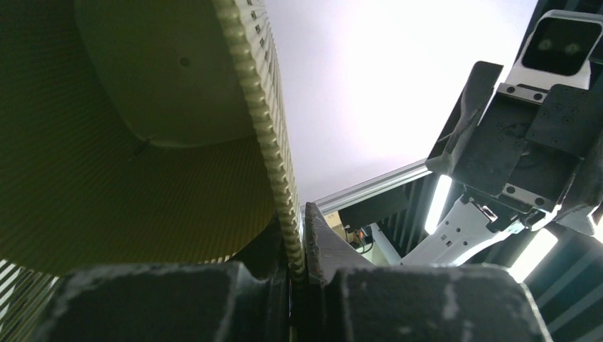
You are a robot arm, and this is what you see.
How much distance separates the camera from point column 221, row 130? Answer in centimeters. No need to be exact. ~23 cm
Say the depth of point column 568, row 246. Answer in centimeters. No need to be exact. ~211 cm
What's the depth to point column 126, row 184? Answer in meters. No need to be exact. ~0.20 m
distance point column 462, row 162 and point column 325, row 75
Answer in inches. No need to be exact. ~14 in
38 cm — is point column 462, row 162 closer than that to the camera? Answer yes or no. yes
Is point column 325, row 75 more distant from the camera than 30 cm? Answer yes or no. yes
